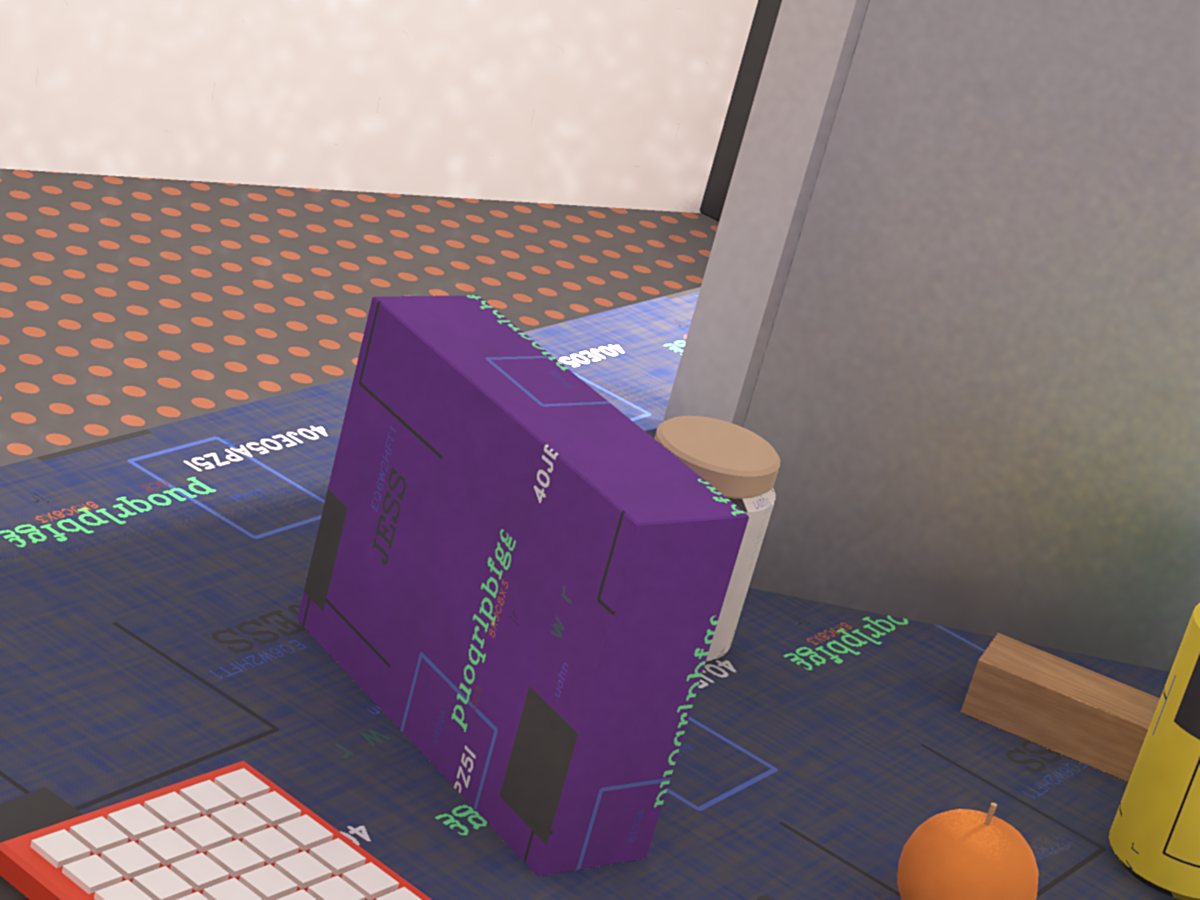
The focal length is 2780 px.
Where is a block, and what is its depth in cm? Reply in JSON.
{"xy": [1060, 706], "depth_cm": 137.0}
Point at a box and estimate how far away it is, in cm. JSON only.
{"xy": [518, 579], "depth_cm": 115.9}
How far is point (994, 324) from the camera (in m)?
1.406
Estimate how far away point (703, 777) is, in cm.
126.8
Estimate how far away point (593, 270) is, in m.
3.947
